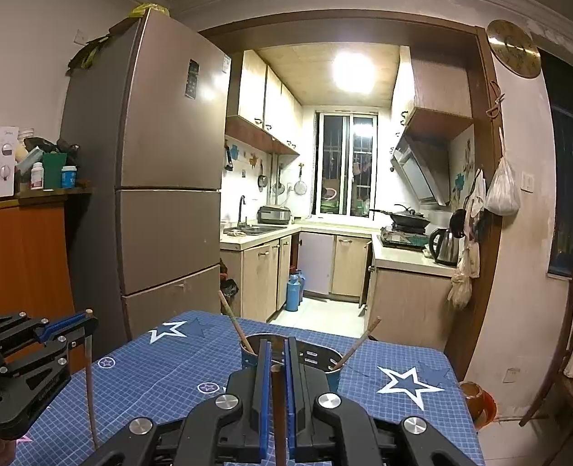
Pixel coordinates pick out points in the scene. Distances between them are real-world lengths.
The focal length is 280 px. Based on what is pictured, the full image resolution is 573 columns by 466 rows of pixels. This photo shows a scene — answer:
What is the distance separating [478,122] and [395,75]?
1.342 m

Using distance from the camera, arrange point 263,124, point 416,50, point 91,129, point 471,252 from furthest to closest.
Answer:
point 263,124 > point 416,50 > point 471,252 > point 91,129

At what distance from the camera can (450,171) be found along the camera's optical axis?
185.2cm

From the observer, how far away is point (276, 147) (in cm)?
302.0

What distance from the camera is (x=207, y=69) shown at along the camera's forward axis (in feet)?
3.483

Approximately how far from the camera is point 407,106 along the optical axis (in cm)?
157.1

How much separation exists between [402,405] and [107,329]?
3.358 feet

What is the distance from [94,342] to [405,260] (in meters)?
1.631

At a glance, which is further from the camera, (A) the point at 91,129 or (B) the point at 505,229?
(B) the point at 505,229

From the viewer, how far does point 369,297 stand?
5.889 ft

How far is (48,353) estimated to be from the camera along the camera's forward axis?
13.8 centimetres

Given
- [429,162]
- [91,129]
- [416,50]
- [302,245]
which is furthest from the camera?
[302,245]

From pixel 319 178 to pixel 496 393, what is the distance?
10.093 feet

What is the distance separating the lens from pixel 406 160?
236.3cm

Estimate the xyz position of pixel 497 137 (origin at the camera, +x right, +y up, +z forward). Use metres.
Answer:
(0.988, 0.490, 0.996)

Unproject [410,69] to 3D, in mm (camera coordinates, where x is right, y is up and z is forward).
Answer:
(748, 1018, 1384)

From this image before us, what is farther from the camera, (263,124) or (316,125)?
(316,125)

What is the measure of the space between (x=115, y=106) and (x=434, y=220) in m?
2.309

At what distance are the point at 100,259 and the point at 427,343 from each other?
68.63 inches

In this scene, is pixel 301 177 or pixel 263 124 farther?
pixel 301 177

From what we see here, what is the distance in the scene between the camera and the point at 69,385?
1.217ft

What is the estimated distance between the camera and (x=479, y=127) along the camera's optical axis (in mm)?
1167

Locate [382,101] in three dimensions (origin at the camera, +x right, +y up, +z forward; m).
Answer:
(1.129, 1.581, 2.942)
